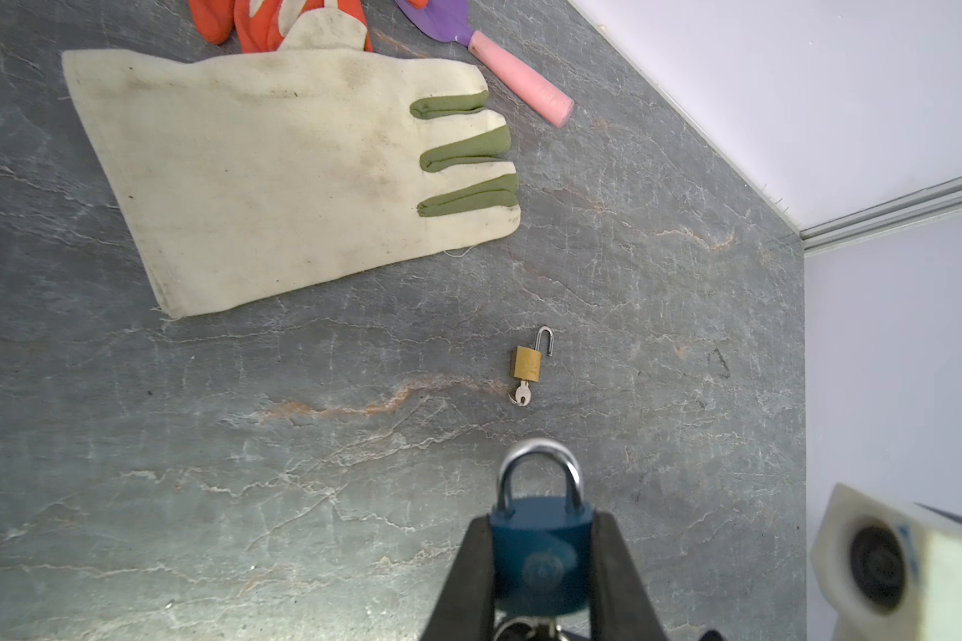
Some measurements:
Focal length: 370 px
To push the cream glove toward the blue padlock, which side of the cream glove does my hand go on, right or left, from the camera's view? left
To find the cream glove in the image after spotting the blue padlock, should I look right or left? left
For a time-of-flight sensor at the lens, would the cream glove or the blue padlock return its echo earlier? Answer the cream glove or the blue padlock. the blue padlock
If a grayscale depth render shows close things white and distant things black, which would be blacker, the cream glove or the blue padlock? the cream glove
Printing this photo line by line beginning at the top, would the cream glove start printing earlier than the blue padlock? yes
